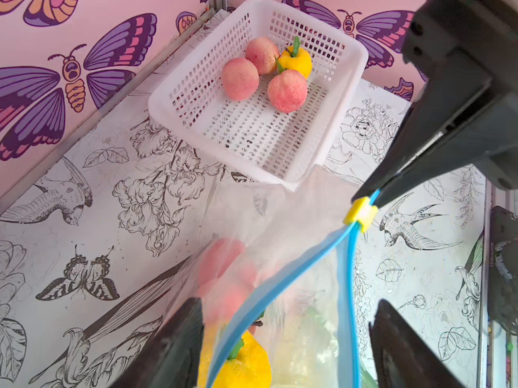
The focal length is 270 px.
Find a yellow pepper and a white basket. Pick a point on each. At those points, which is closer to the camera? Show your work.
Yellow pepper: at (244, 371), depth ~ 19.1 cm
White basket: at (200, 63), depth ~ 45.4 cm
Depths: 19.1 < 45.4
Closer to the camera: yellow pepper
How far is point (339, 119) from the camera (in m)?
0.43
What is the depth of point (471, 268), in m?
0.47
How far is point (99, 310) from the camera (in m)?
0.35
